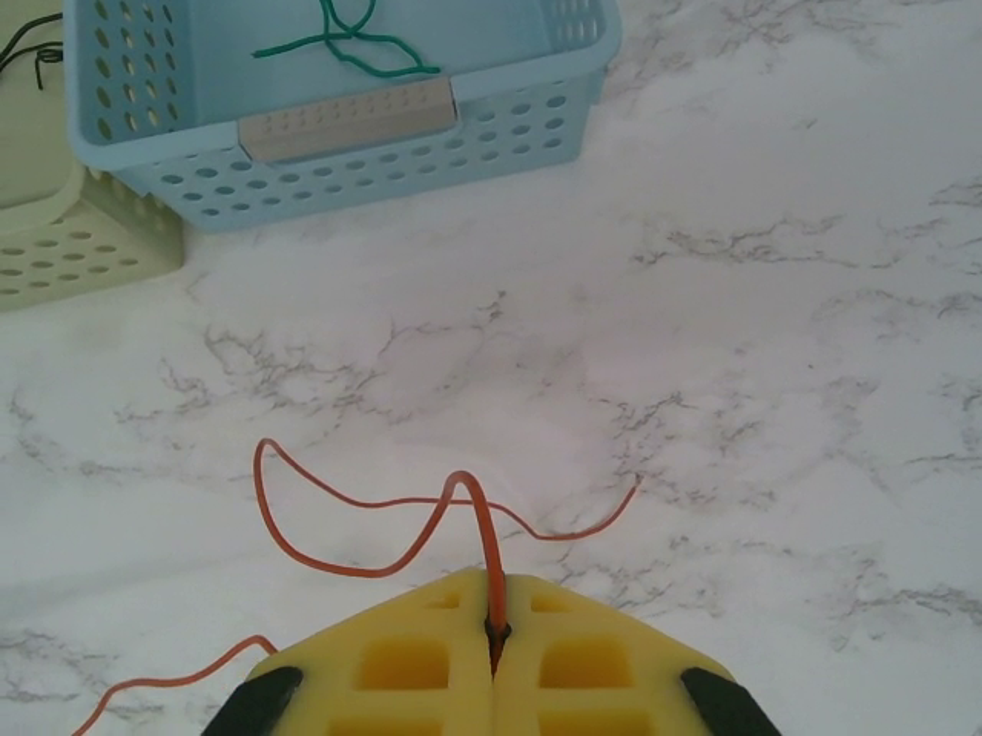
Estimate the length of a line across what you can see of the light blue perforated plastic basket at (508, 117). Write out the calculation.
Real span ≈ 20.2 cm
Opposite edges: (68, 115), (586, 115)
Span in pixels = 586 − 68 = 518 px
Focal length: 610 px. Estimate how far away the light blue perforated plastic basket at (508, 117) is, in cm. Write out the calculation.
Depth = focal length × real span / span in pixels = 610 × 20.2 / 518 = 23.8 cm
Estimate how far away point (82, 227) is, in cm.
24.1
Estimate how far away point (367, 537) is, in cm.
26.5
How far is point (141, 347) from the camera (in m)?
0.295
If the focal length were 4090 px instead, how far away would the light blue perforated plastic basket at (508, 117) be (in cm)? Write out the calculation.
Depth = focal length × real span / span in pixels = 4090 × 20.2 / 518 = 159.5 cm
